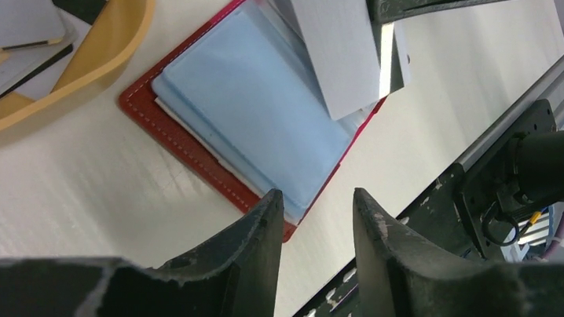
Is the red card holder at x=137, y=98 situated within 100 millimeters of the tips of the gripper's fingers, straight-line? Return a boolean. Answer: True
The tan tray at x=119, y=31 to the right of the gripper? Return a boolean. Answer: False
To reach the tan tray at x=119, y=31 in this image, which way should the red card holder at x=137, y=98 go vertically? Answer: up
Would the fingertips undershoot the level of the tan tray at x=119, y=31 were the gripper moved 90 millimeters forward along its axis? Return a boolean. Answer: False
